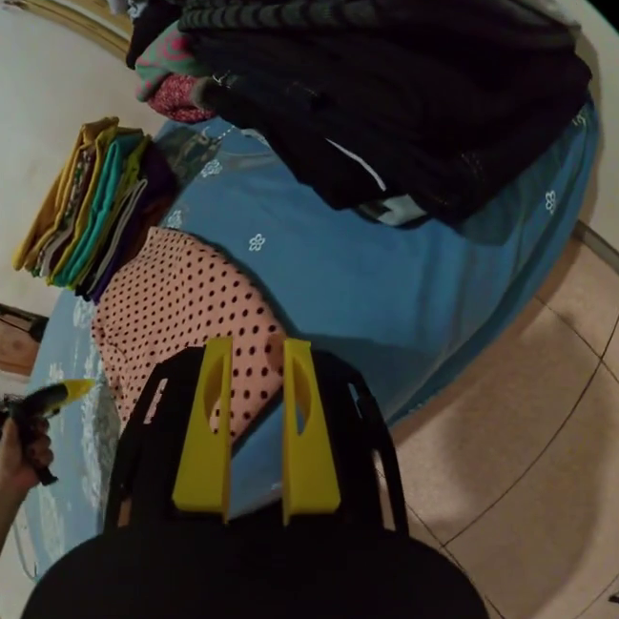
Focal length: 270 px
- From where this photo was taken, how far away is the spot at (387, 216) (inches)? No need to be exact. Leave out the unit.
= 9
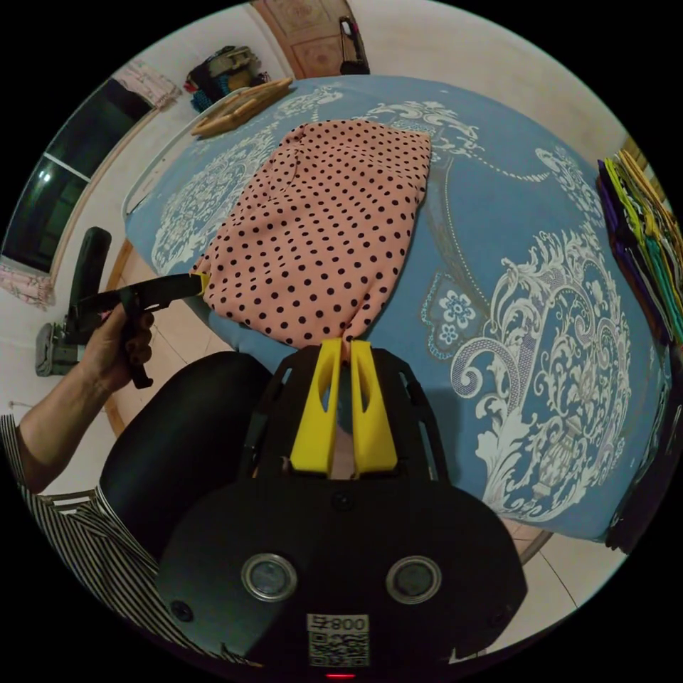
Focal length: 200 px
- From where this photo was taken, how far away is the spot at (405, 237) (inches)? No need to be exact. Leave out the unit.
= 9
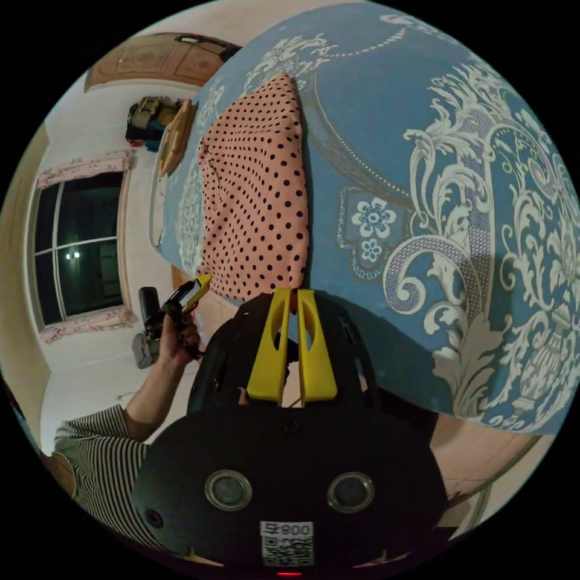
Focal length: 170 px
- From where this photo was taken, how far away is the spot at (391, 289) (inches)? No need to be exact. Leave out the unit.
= 6
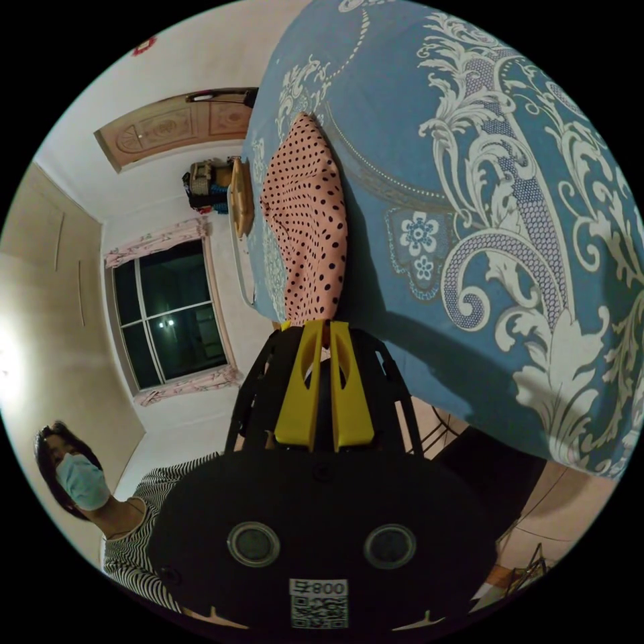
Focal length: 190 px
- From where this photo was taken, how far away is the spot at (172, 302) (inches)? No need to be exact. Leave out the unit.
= 119
